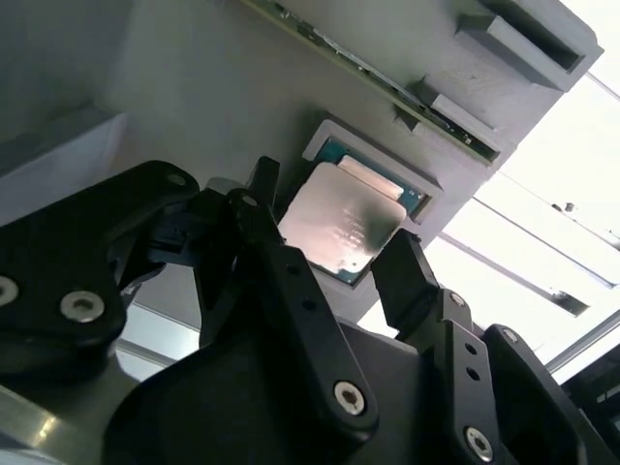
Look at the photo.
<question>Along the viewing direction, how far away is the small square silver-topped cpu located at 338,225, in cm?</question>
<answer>approx. 15.9 centimeters</answer>
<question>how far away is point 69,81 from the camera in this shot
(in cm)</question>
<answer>approx. 14.7 centimeters</answer>
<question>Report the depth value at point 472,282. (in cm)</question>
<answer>approx. 19.9 centimeters</answer>
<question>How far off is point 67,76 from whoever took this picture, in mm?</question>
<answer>approx. 146 millimeters</answer>
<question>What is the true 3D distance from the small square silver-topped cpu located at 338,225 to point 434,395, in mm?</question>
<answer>approx. 90 millimeters</answer>
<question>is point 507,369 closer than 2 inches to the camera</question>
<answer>no</answer>
